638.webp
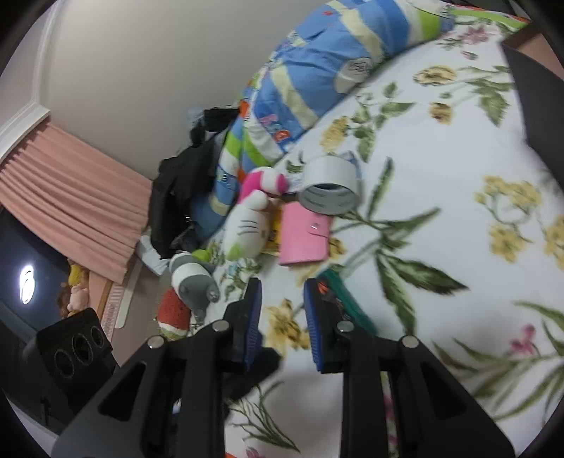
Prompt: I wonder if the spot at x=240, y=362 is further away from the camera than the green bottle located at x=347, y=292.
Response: No.

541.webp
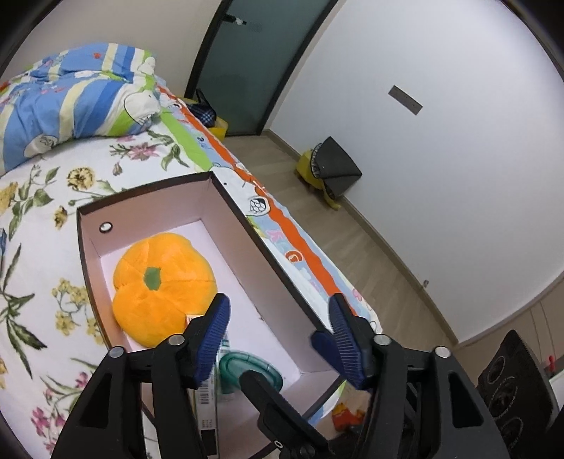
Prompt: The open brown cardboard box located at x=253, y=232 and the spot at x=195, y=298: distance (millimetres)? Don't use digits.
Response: One hundred five millimetres.

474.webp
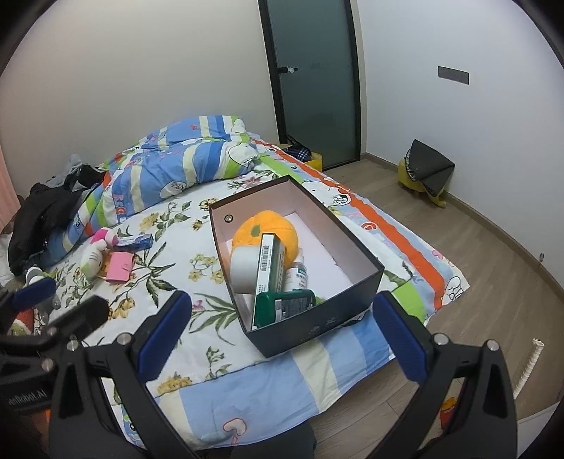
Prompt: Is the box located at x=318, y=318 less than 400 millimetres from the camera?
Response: Yes.

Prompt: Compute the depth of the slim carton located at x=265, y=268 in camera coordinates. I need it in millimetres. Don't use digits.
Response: Two hundred ninety-six millimetres.

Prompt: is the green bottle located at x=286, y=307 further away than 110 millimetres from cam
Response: Yes.

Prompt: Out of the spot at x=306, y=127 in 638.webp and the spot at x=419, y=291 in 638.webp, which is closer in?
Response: The spot at x=419, y=291 in 638.webp.

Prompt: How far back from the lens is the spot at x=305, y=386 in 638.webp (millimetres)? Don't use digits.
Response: Two hundred six millimetres.

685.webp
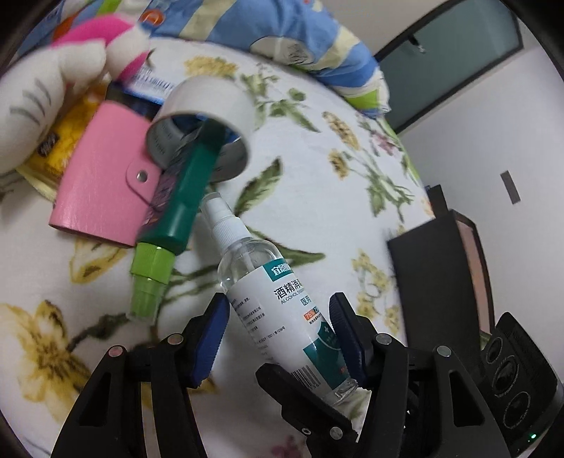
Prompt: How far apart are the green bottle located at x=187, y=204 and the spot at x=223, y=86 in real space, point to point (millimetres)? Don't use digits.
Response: Eighty-six millimetres.

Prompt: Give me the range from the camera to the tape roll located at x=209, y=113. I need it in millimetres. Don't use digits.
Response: One hundred ten millimetres.

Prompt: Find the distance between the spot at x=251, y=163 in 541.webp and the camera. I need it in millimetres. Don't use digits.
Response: One thousand five hundred forty-eight millimetres.

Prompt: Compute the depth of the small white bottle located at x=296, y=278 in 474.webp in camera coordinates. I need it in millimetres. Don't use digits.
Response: Three hundred seventy-three millimetres.

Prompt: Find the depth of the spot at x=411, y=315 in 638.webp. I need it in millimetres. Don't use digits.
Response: One hundred fifty-nine millimetres.

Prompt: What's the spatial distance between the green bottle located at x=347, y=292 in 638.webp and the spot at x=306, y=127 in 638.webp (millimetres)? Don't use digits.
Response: Four hundred forty-one millimetres.

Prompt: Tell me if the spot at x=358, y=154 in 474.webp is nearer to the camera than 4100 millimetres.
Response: Yes.

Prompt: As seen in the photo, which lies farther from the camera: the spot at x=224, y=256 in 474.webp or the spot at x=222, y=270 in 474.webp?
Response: The spot at x=224, y=256 in 474.webp.

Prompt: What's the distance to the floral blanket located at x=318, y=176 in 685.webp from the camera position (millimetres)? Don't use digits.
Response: Two hundred fifty-three millimetres.

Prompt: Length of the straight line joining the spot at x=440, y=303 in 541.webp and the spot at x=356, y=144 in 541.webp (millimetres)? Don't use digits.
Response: One thousand four hundred ninety-five millimetres.

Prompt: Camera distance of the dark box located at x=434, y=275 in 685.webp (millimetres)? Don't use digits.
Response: Two hundred twenty-five millimetres.

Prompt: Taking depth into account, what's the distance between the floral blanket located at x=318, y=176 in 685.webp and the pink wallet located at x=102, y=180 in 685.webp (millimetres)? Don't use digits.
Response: Two hundred twenty-four millimetres.

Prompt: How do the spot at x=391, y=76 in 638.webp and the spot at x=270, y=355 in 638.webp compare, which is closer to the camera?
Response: The spot at x=270, y=355 in 638.webp.

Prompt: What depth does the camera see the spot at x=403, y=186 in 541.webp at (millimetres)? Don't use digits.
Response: One thousand three hundred fifty-six millimetres.

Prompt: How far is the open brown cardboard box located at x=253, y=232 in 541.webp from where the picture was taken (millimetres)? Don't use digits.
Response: Two hundred sixty-seven millimetres.

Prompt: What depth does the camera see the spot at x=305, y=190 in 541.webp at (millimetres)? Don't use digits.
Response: One thousand six hundred thirty millimetres.

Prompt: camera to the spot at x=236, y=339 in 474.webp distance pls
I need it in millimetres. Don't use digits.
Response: Three hundred thirty-one millimetres.

